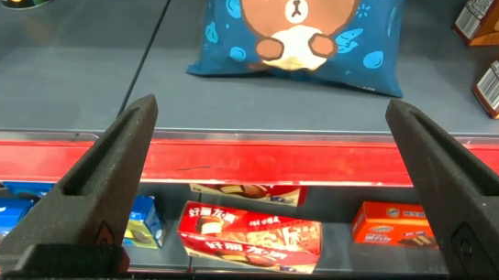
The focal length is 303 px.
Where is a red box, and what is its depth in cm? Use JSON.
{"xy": [249, 230], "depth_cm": 53.1}
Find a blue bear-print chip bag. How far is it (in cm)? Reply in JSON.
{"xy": [300, 15], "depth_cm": 23.6}
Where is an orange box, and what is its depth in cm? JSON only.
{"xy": [392, 223], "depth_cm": 58.1}
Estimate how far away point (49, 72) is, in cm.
32.3
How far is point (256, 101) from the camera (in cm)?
29.4
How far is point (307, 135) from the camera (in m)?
0.270
